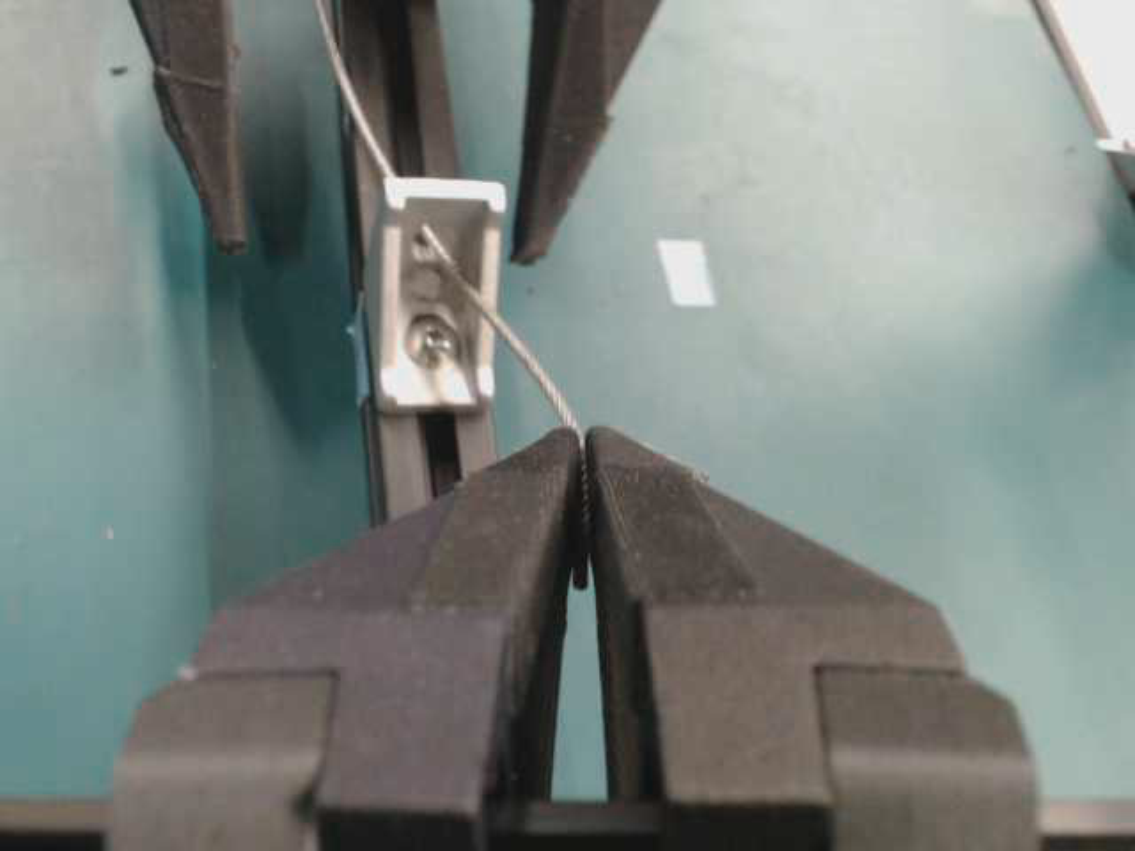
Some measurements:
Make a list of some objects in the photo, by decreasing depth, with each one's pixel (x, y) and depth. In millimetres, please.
1. white paper piece: [685, 263], 261 mm
2. black metal rail: [392, 50], 223 mm
3. silver metal bracket: [431, 350], 188 mm

